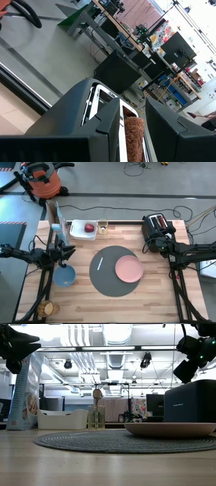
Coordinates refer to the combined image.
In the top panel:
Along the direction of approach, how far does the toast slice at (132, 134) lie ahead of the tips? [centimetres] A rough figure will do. 6
